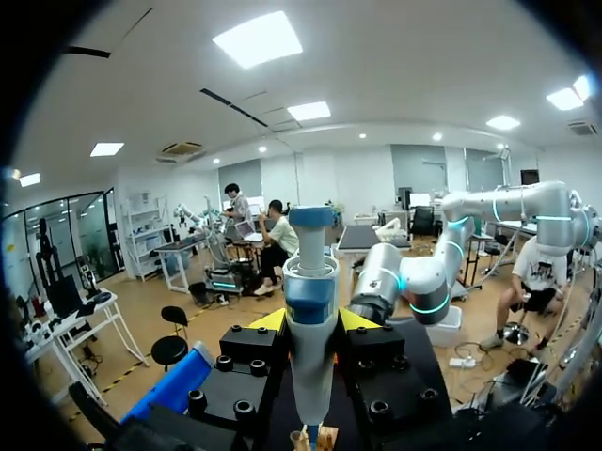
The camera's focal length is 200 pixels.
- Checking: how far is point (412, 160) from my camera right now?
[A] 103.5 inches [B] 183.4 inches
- B
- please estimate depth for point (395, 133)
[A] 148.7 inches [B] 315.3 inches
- A
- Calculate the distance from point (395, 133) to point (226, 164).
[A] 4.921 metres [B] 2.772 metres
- A
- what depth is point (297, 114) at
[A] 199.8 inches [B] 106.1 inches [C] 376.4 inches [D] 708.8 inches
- B
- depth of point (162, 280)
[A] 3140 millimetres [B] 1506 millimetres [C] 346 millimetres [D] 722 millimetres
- A
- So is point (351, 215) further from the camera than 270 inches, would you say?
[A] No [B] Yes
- A
